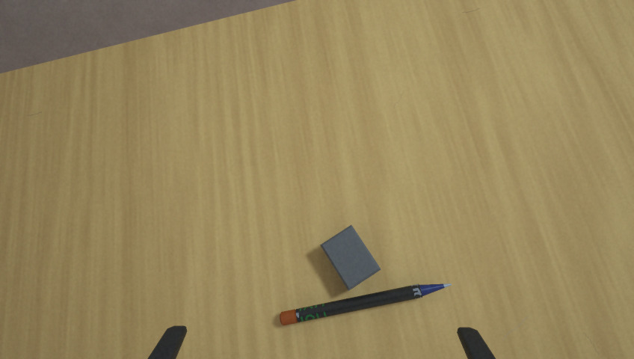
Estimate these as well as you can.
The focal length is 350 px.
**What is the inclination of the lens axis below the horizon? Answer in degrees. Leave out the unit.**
72

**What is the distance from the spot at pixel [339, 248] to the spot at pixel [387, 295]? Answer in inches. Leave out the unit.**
1.5

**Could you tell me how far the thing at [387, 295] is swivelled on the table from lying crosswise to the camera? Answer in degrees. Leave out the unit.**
11

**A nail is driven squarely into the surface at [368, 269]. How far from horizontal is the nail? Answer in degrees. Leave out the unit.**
89

